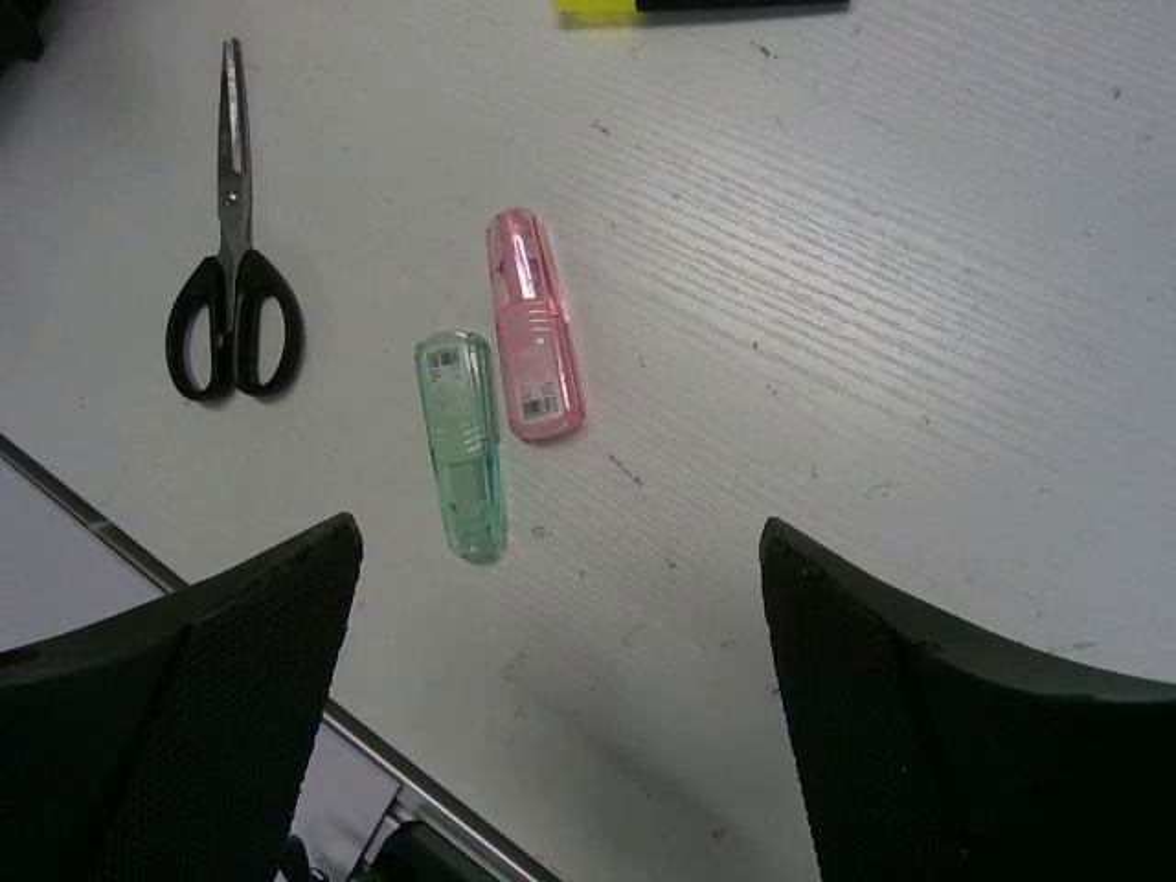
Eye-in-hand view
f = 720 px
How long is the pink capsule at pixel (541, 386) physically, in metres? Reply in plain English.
At full length, the pink capsule at pixel (541, 386) measures close to 0.085 m.
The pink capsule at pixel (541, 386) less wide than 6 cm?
yes
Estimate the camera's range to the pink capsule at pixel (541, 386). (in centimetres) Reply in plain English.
The distance from the camera to the pink capsule at pixel (541, 386) is 25.5 cm.
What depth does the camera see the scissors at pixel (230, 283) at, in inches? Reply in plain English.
From where the picture was taken, the scissors at pixel (230, 283) is about 11.9 in away.
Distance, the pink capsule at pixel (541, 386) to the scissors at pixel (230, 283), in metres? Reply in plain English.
Measured in 3D, the distance from the pink capsule at pixel (541, 386) to the scissors at pixel (230, 283) is 0.151 m.
